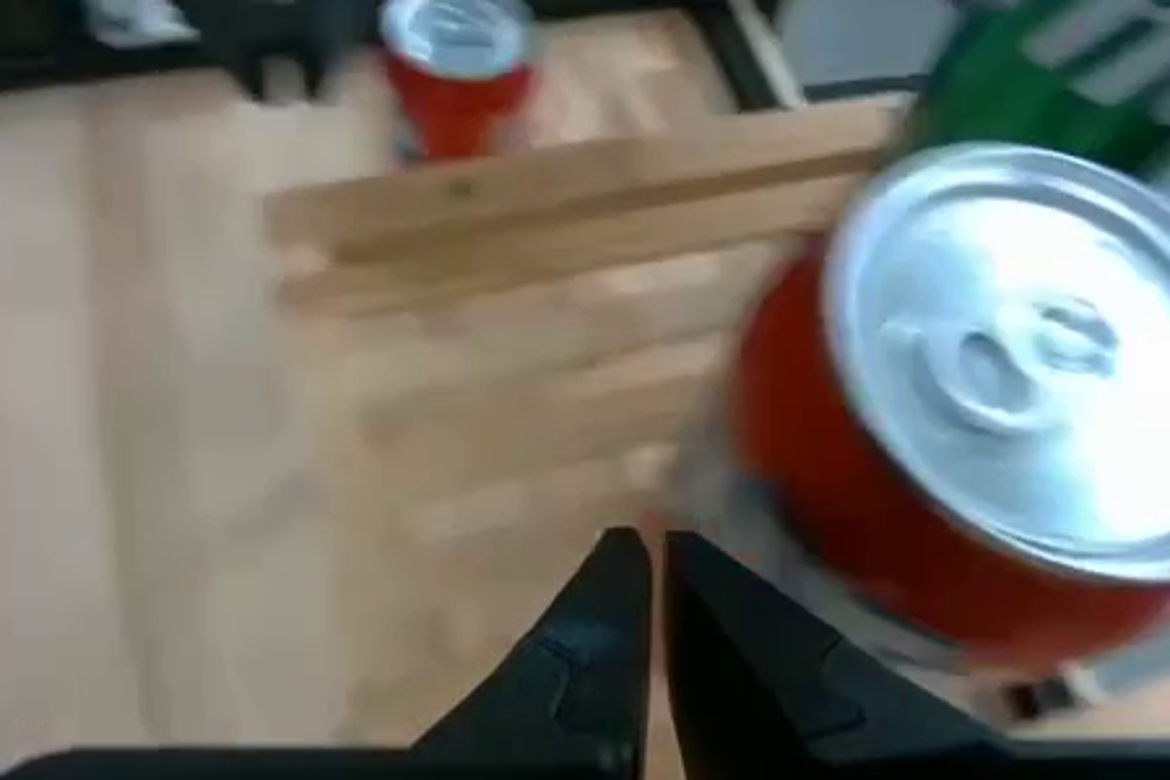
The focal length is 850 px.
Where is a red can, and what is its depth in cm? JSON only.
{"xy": [458, 48], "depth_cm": 32.6}
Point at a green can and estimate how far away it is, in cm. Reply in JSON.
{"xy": [1082, 71], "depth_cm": 17.7}
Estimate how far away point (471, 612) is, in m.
0.195
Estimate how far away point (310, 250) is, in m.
0.229
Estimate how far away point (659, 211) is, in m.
0.247
